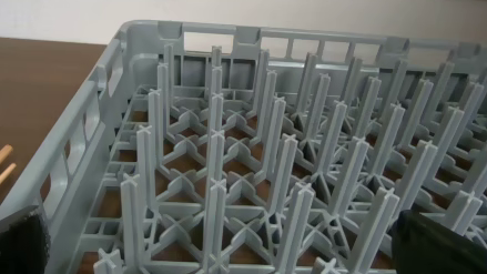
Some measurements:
Straight-line range from the fingertips to the grey plastic lattice rack at column 233, row 163: 27.1 cm.
